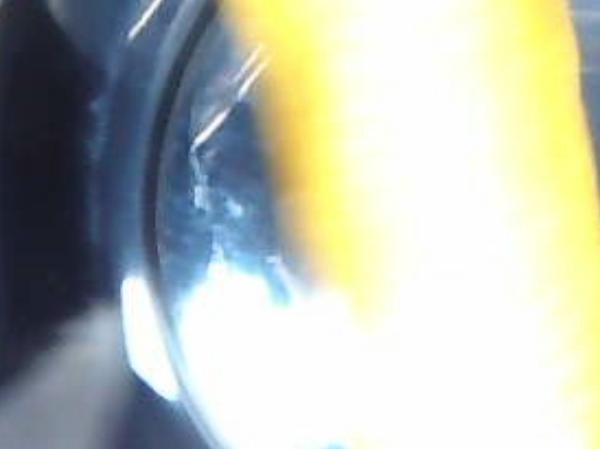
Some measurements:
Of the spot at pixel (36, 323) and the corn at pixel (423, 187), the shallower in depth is the corn at pixel (423, 187).
